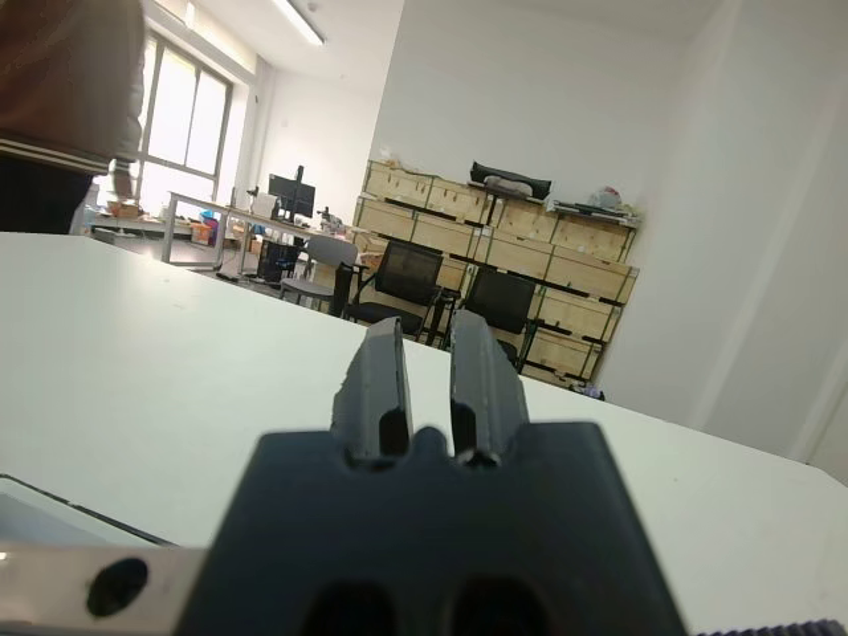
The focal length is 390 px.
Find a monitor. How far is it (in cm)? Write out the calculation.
Position in the image: (296, 195)
Opposite edges: (270, 194), (313, 206)
Span in the image = √((313 − 270)² + (206 − 194)²) = 45 px
Actual span ≈ 39.3 cm
Distance = focal length × actual span / span in the image = 390 × 39.3 / 45 = 340.6 cm
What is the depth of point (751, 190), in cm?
231.1
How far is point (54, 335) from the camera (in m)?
0.343
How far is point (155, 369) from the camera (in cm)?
34.0
